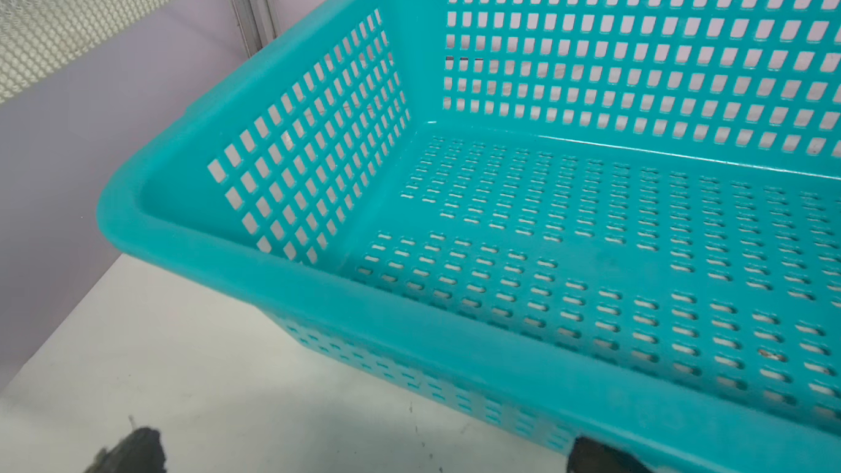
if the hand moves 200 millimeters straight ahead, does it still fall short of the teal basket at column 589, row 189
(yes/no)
no
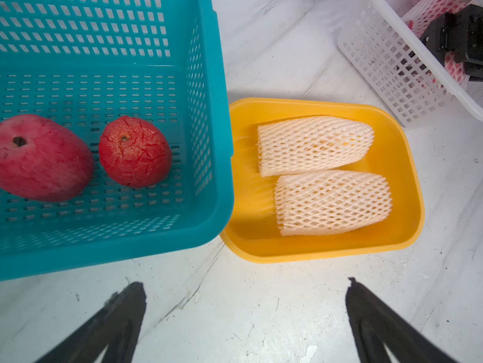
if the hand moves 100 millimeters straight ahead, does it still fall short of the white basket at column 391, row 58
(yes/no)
yes
